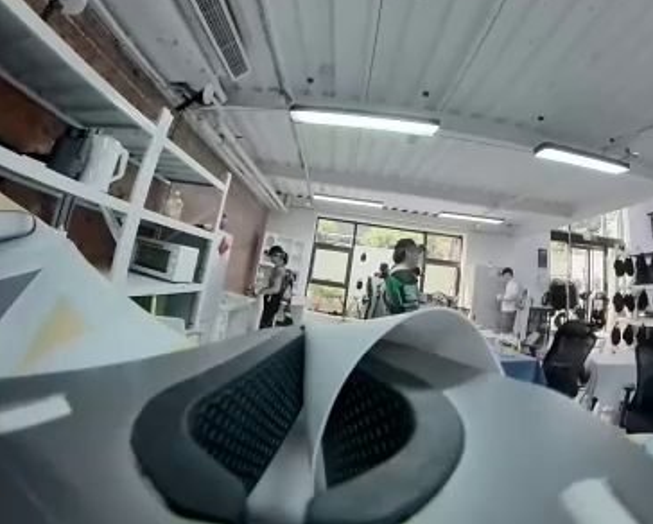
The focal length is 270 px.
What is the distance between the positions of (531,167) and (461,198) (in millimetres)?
1251

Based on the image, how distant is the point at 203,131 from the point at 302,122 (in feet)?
3.638

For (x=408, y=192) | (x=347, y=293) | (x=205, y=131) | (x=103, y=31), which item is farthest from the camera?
(x=347, y=293)

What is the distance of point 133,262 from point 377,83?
2414 millimetres

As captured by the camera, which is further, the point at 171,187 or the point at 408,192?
the point at 408,192

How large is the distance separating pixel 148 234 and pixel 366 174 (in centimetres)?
316.5

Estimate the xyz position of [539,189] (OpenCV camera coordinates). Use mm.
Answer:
(3287, -957, 3487)

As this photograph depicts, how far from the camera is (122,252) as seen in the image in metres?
1.146

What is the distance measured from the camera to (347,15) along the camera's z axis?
127.5 cm

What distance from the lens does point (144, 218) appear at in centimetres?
124.3

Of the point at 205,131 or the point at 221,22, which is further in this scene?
the point at 205,131

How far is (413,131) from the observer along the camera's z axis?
6.487 ft

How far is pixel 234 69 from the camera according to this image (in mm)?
1568

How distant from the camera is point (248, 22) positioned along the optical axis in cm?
138.6

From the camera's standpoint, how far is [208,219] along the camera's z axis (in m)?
2.277

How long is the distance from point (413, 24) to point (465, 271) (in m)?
5.325

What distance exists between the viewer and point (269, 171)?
163.80 inches

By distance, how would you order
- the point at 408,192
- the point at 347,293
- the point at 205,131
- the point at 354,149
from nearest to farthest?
1. the point at 205,131
2. the point at 354,149
3. the point at 408,192
4. the point at 347,293

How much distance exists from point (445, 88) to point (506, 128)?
816mm

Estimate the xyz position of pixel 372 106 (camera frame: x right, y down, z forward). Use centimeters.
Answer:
(43.6, -138.9, 217.6)

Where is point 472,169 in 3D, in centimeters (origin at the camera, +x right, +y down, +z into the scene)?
(199.7, -117.0, 327.6)

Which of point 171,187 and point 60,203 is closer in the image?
point 60,203

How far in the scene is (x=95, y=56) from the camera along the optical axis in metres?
1.053
